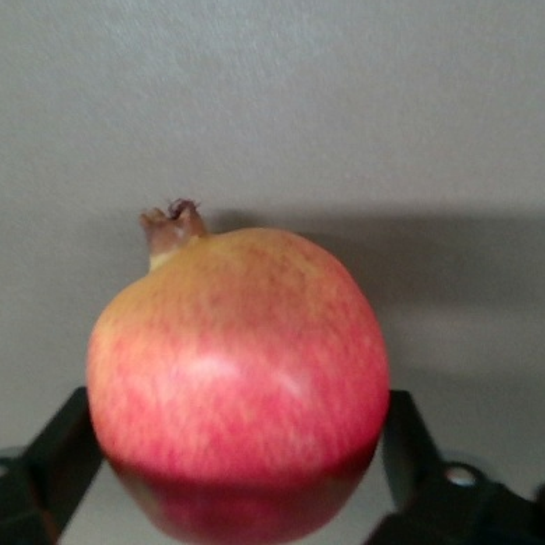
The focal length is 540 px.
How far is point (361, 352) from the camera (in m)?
0.125
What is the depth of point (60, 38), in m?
0.169
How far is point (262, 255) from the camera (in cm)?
12.9
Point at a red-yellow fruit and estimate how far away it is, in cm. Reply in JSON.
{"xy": [238, 364], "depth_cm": 11.1}
